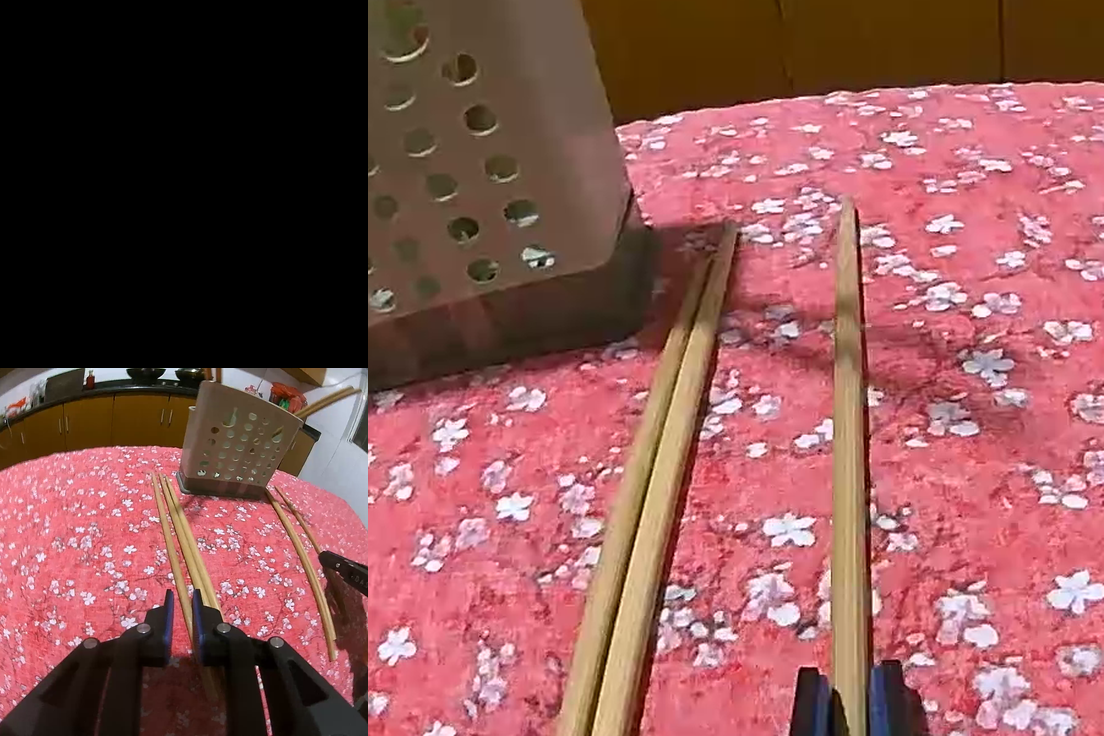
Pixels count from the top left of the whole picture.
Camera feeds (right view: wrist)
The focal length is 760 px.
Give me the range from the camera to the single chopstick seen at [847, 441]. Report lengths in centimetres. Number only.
16.5
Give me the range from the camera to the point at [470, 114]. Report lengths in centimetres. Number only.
17.1
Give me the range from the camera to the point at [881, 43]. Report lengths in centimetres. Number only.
123.4
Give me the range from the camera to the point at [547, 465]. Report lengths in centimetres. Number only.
18.3
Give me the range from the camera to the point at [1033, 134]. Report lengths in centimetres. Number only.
26.4
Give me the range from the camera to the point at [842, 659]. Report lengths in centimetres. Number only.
12.5
